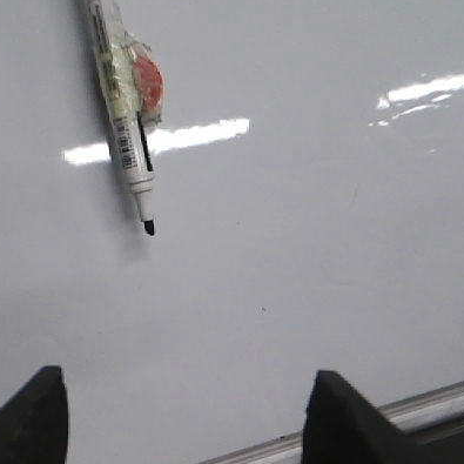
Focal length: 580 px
To be in line with the marker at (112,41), the fingertips should slide 3.2 cm left.
Looking down the gripper's axis, the fingertips are behind the marker by 18.1 cm.
To line the gripper up with the marker in its own frame, it must move 6.5 cm up.
